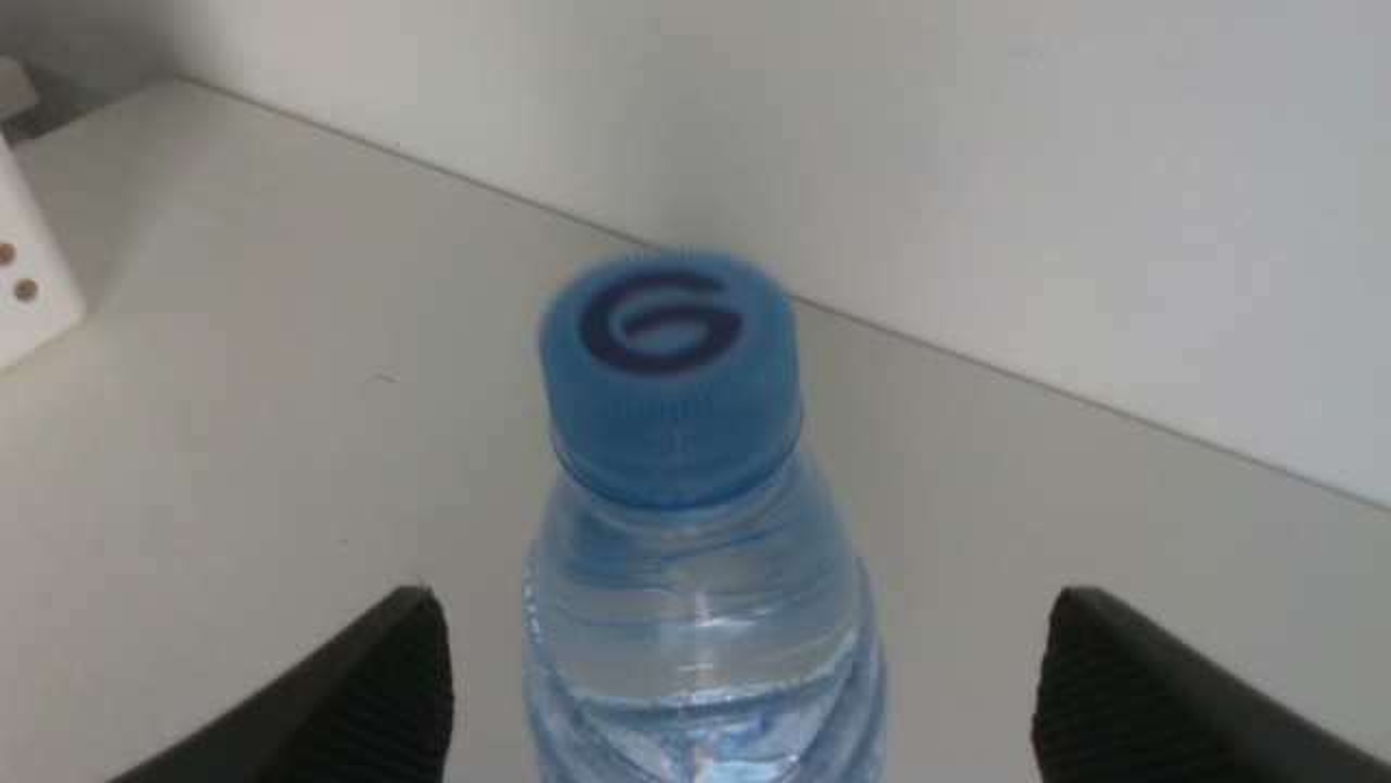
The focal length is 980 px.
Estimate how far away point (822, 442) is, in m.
0.347
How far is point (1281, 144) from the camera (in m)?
0.255
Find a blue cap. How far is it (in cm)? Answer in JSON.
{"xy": [692, 409], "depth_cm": 36.6}
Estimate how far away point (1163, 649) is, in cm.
9.8
